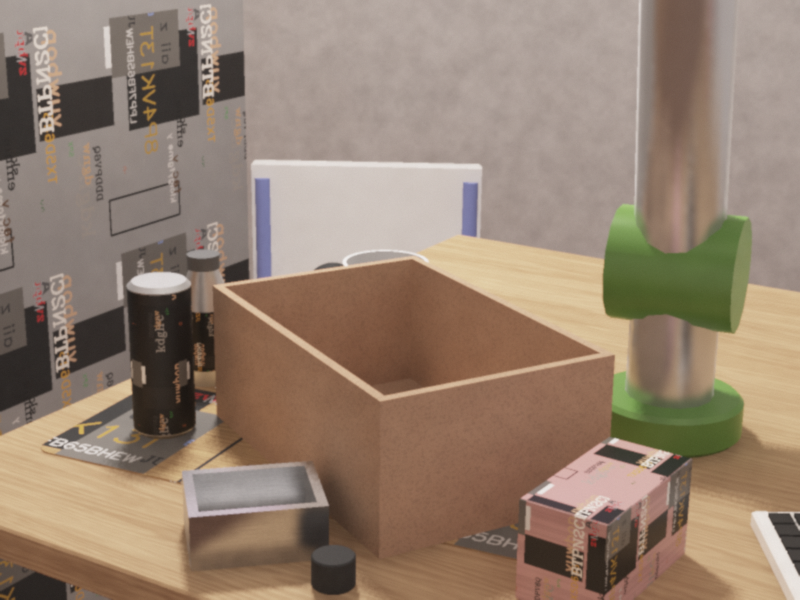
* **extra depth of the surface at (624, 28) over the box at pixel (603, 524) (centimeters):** 303.0
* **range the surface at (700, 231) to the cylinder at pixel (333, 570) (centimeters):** 41.2
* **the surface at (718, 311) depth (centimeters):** 114.0
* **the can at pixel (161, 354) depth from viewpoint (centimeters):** 117.5
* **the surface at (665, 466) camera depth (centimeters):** 98.5
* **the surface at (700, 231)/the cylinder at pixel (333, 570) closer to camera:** cylinder at pixel (333, 570)
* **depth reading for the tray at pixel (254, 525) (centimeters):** 98.5
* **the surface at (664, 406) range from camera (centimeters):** 118.9
